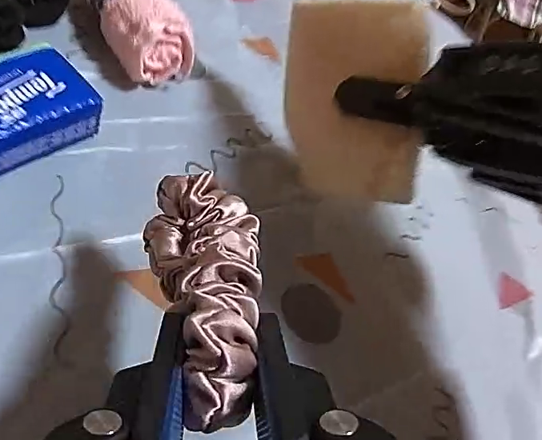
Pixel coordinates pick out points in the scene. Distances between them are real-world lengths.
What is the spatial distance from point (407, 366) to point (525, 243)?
0.184m

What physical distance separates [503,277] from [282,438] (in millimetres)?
269

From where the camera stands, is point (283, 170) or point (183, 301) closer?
point (183, 301)

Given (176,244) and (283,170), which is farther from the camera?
(283,170)

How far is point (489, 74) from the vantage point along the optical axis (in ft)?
0.484

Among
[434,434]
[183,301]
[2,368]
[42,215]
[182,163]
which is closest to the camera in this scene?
[183,301]

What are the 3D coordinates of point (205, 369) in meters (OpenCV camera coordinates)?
(-0.014, 0.033, 0.103)

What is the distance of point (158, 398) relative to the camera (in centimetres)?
8.4

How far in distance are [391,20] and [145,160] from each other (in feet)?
0.441

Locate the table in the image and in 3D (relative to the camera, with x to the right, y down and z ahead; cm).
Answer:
(86, 198), at (-8.0, -0.9, 20.4)

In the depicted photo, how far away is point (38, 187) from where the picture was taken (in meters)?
0.195

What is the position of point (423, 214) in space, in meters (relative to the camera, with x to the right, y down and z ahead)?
(0.099, -0.003, 0.307)

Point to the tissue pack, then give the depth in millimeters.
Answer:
(14, 122), 178 millimeters

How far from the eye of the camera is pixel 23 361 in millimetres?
151

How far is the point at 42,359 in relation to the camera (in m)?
0.155

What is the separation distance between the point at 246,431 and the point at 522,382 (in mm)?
177

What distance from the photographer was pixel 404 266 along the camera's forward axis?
0.270 metres

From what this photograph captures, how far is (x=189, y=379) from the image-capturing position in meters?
0.102

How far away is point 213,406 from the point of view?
9.8 centimetres
